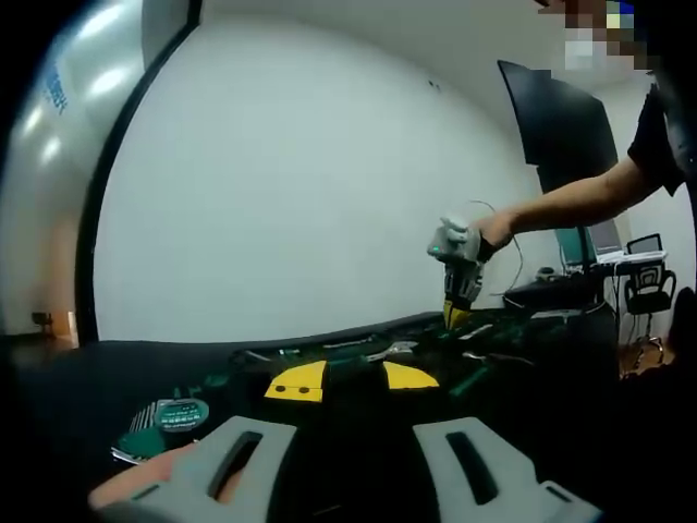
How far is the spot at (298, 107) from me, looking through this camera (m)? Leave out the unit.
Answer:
0.739
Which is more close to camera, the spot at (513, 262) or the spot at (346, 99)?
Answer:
spot at (346, 99)
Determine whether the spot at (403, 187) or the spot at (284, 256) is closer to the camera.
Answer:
spot at (284, 256)
